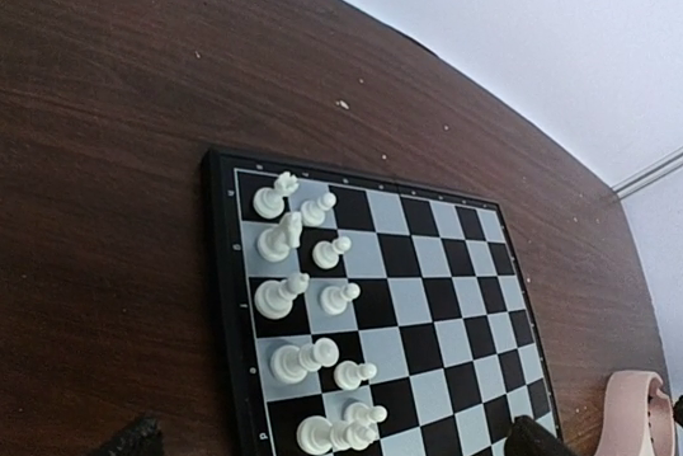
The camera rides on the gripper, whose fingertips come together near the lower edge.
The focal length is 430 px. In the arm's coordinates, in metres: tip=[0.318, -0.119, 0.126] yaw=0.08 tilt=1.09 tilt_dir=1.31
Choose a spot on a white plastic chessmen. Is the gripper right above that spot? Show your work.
White plastic chessmen: pixel (292, 362)
Where the gripper would land: (199, 447)
Error right in the image ≈ 0.034 m
Error up in the image ≈ 0.043 m
Image right, in the arm's axes = (cos(yaw), sin(yaw)) = (cos(0.08), sin(0.08)) = (0.997, 0.080)
Image up, in the arm's axes = (-sin(yaw), cos(yaw)) = (-0.080, 0.997)
Move = error right × image right + error up × image up = 0.034 × (0.997, 0.080) + 0.043 × (-0.080, 0.997) = (0.030, 0.046) m
Goal = tip + move = (0.318, -0.119) + (0.030, 0.046) = (0.348, -0.073) m
Length of the move = √(0.030² + 0.046²) = 0.055 m
Lined up (within 0.02 m)? 0.055 ≥ 0.02, so no
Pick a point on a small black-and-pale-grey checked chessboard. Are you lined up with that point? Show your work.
Small black-and-pale-grey checked chessboard: pixel (439, 318)
Where the gripper would land: (199, 447)
Error right in the image ≈ 0.149 m
Error up in the image ≈ 0.090 m
Image right, in the arm's axes = (cos(yaw), sin(yaw)) = (cos(0.08), sin(0.08)) = (0.997, 0.080)
Image up, in the arm's axes = (-sin(yaw), cos(yaw)) = (-0.080, 0.997)
Move = error right × image right + error up × image up = 0.149 × (0.997, 0.080) + 0.090 × (-0.080, 0.997) = (0.141, 0.102) m
Goal = tip + move = (0.318, -0.119) + (0.141, 0.102) = (0.459, -0.017) m
Length of the move = √(0.141² + 0.102²) = 0.174 m
Lined up (within 0.02 m)? 0.174 ≥ 0.02, so no
